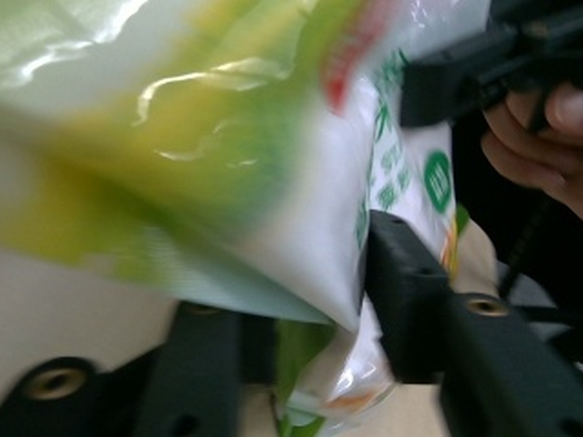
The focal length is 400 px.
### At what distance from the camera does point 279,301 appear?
7.8 cm

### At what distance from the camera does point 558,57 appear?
14.0 cm

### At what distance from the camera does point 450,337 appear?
7.0 cm

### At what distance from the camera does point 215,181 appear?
7.0 cm

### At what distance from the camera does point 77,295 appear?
15.1 cm

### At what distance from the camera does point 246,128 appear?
7.4 cm

